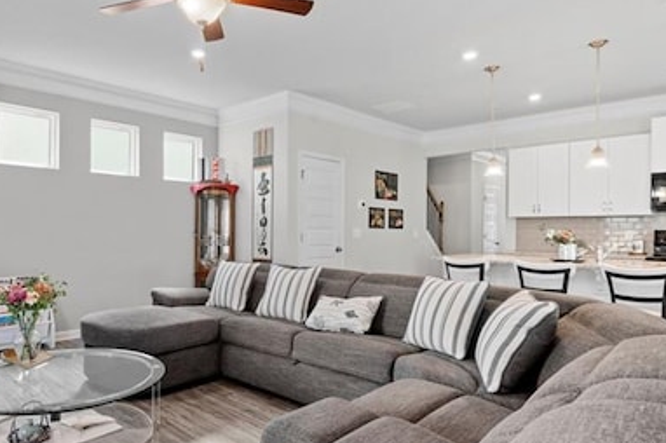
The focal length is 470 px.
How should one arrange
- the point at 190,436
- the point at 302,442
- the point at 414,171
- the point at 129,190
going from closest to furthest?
the point at 302,442, the point at 190,436, the point at 129,190, the point at 414,171

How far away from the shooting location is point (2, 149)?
4.18 metres

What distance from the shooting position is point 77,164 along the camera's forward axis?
4.69 metres

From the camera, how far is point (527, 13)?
3774 millimetres

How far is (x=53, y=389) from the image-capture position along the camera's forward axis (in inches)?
82.7

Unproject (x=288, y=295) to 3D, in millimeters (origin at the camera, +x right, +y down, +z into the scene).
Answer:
(-375, 590, 3714)

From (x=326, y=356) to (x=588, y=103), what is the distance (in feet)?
16.5

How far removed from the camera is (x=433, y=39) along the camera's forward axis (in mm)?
4161

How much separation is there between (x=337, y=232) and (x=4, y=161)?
3871mm

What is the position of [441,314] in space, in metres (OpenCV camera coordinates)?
(0.61, 0.55, 2.92)

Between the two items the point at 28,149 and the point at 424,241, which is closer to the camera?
the point at 28,149

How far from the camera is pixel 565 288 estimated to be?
405cm

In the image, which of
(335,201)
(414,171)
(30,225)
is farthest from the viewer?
(414,171)

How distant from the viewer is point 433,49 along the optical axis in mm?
4386

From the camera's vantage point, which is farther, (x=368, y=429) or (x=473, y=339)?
(x=473, y=339)

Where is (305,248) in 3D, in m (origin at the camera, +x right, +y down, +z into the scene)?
(-0.36, 0.33, 5.69)

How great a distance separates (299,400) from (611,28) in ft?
12.3

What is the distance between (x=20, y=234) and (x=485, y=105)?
5590 millimetres

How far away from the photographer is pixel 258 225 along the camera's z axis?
5.72m

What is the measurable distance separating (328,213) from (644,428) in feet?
17.3

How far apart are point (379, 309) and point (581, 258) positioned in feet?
9.16

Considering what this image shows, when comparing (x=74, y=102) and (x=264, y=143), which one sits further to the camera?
(x=264, y=143)

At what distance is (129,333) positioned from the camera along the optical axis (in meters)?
3.06
